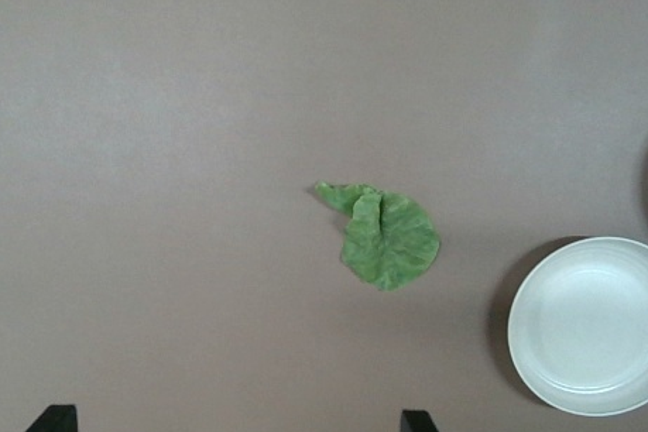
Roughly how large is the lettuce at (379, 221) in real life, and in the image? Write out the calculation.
Real span ≈ 12.0 cm
Edge pixels: (366, 185), (404, 286)
Apparent span = √((404 - 366)² + (286 - 185)²) = 108 px
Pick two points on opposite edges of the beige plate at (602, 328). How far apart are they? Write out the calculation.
Real span ≈ 19.8 cm
Edge pixels: (602, 237), (602, 415)
Apparent span = 415 - 237 = 178 px
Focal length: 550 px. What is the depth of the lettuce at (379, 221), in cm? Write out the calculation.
Distance = focal length · real span / apparent span = 550 · 12.0 / 108 = 61.1 cm
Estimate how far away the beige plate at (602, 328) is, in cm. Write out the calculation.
Distance = focal length · real span / apparent span = 550 · 19.8 / 178 = 61.2 cm
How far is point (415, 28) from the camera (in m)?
0.58
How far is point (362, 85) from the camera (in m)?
0.59
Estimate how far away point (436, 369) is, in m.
0.62
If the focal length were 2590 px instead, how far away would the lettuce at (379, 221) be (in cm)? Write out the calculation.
Distance = focal length · real span / apparent span = 2590 · 12.0 / 108 = 287.8 cm
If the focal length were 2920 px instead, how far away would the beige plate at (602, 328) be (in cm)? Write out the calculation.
Distance = focal length · real span / apparent span = 2920 · 19.8 / 178 = 324.8 cm
